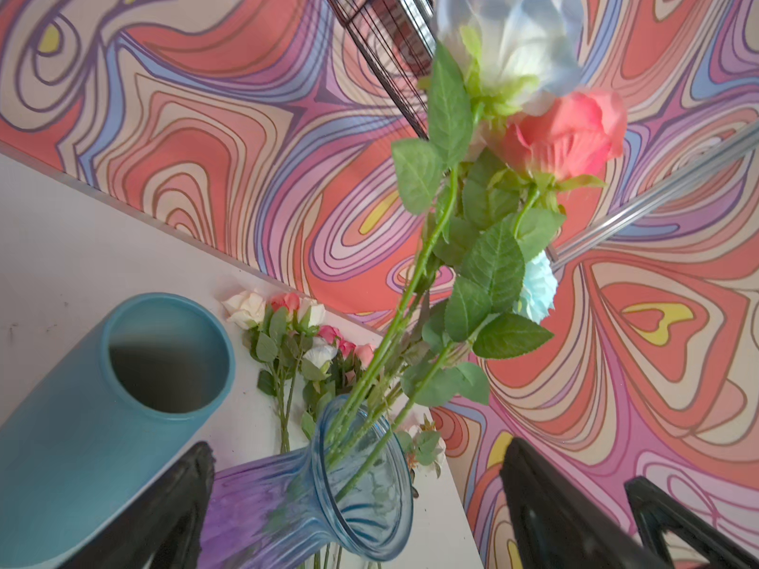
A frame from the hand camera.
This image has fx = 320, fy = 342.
To make 'the white flower at 244,307 is ___ the camera than the vase at 275,516' true, which would you put in the blank, closer to or farther from?
farther from
If they were exactly equal in size, which would fill more of the frame: the white flower at 244,307 or the teal ceramic cylinder at 28,490?
the teal ceramic cylinder
Someone facing the camera is told to glance toward the teal ceramic cylinder at 28,490. With 12 o'clock straight ahead, should they glance nearer 3 o'clock or 9 o'clock?
3 o'clock
In a coordinate system for this image where y increases upward, would the white flower at 244,307 get a lower y value than the vase at 275,516?
no
To set a cup down right next to the white flower at 244,307, which side of the image should it go on, right or left?
left
Would a block dropped immediately to the image-right of the white flower at 244,307 crowd the space between the white flower at 244,307 and the teal ceramic cylinder at 28,490?
no
